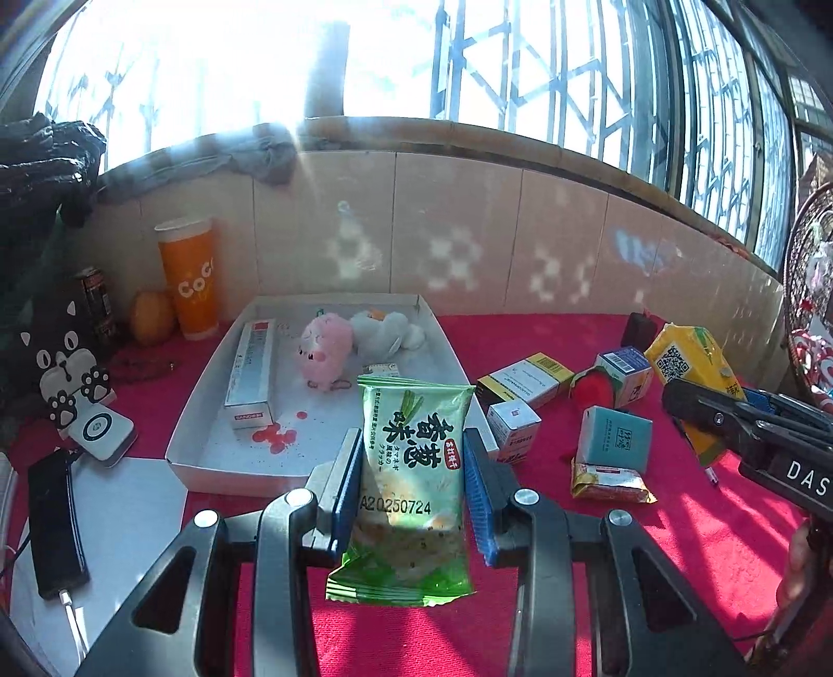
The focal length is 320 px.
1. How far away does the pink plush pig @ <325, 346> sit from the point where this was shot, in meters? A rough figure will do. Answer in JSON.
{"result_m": 0.31}
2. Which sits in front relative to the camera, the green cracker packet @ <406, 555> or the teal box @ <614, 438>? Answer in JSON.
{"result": "green cracker packet"}
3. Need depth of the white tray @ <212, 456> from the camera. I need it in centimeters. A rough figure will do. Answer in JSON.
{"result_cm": 23}
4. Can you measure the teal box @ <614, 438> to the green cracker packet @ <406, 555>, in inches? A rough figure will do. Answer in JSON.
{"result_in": 9}
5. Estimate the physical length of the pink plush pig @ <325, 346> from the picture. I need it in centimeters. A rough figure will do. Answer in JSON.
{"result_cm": 8}
